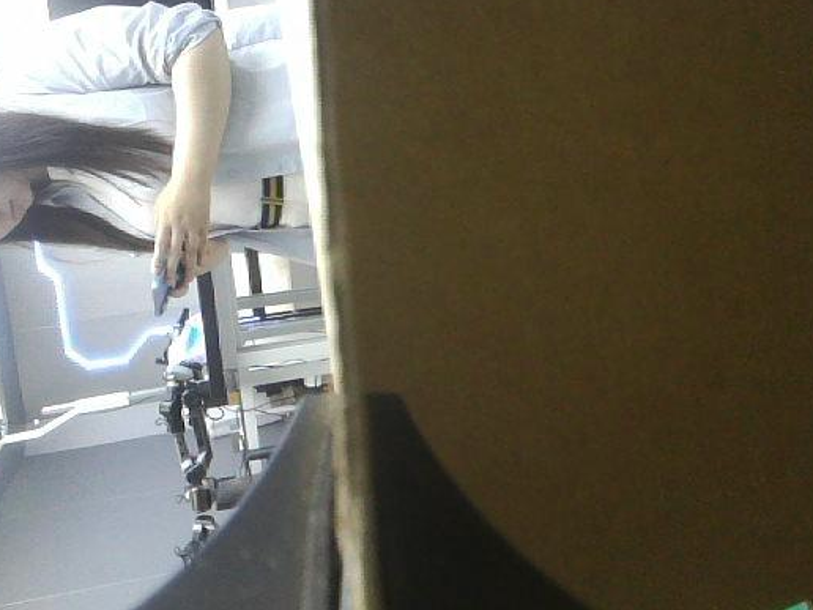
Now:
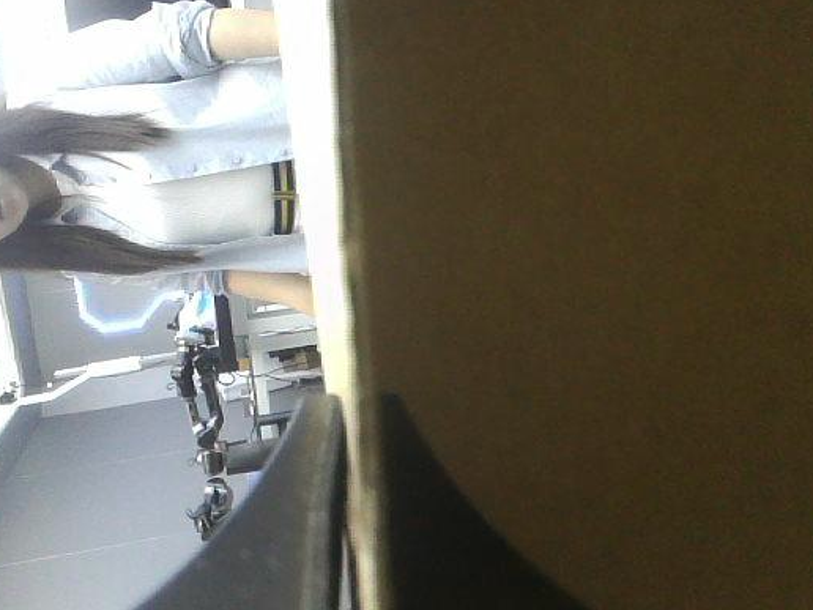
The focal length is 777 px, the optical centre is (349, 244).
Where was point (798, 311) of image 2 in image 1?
[778, 300]
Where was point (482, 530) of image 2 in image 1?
on the gripper
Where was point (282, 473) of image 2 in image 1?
on the gripper
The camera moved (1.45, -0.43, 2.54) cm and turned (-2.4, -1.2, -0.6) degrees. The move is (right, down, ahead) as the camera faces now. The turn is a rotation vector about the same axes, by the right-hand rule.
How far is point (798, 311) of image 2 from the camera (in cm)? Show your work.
In image 1: (778, 300)
Lens distortion: small
With the camera's turn undone = (778, 300) rotated by (2.4, 1.2, 0.6) degrees = (798, 272)
Parallax in y = 272 − 311 = -39 px
Pixels from centre = 272 − 244 = 28 px
Depth = (focal length × move down − pixels from centre × move ahead) / parallax = (777 × (-0.43) − 28 × 2.54) / (-39) = (-334.11 − 71.12) / (-39) = -405.23 / (-39) = 10.4 cm
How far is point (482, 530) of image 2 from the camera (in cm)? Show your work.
In image 1: it moves with the camera, so can't triangulate
Depth ≈ 7.9 cm
